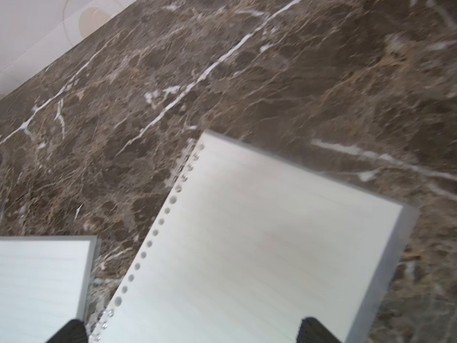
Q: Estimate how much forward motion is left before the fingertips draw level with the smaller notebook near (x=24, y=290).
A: approximately 0.116 m
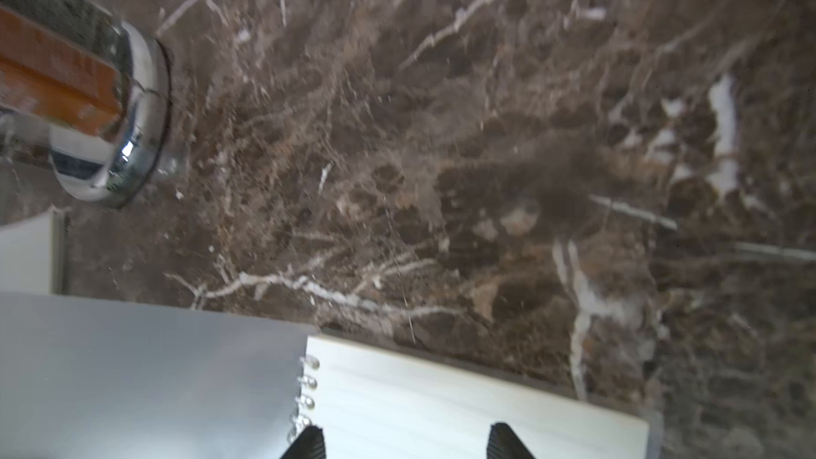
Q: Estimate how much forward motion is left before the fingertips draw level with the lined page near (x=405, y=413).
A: approximately 0.036 m
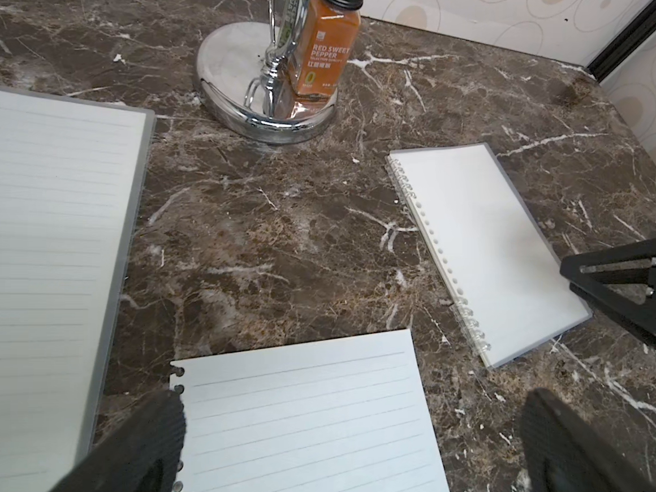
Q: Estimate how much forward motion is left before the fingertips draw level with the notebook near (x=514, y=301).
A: approximately 0.212 m
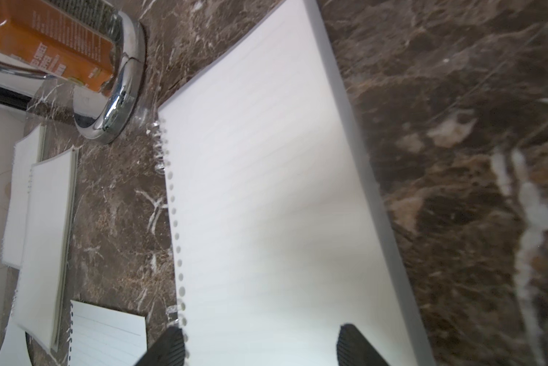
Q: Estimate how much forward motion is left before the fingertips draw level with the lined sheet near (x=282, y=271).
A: approximately 0.045 m
